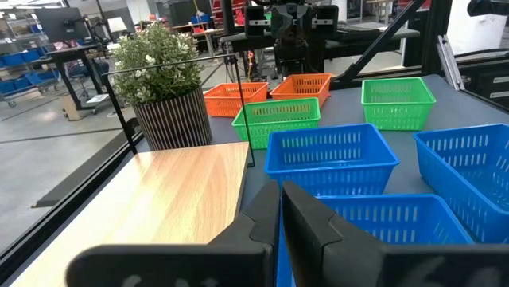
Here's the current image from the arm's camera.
Euclidean distance, fingertips → the blue basket at column 462, row 154? Round it. Answer in a sentence. -> Measured from the fingertips, the blue basket at column 462, row 154 is 16 inches away.
